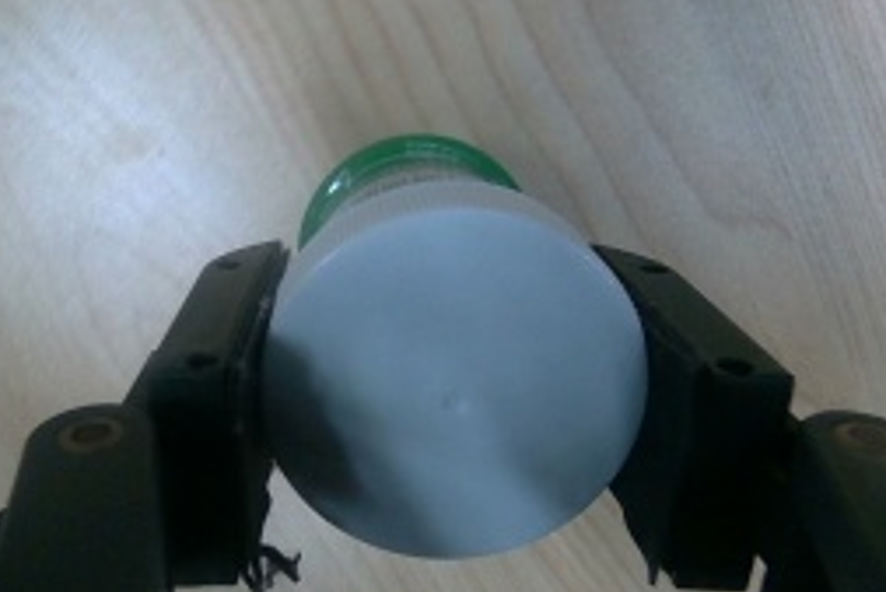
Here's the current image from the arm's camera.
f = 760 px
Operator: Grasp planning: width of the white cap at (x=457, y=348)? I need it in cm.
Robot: roughly 4.0 centimetres
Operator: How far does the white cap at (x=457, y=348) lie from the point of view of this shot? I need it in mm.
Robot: roughly 77 millimetres
